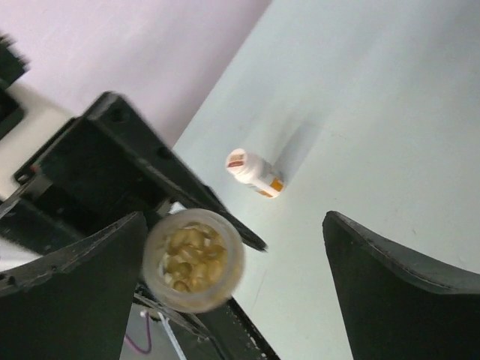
The range from the camera to the white pill bottle is 0.48 metres.
Side to side, the width of the white pill bottle is about 0.05 metres.
The camera sees the container at (x=196, y=301) at a depth of 0.16 metres.
